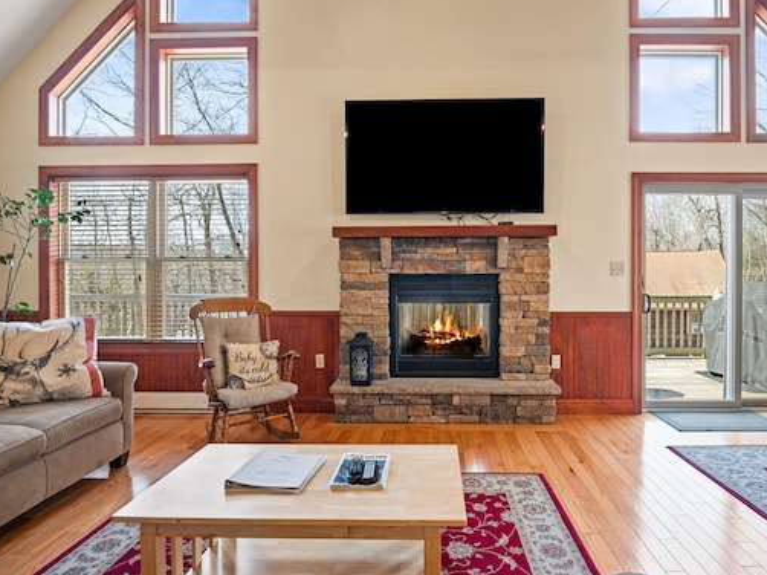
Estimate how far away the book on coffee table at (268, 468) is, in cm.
192.4
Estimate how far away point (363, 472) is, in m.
1.92
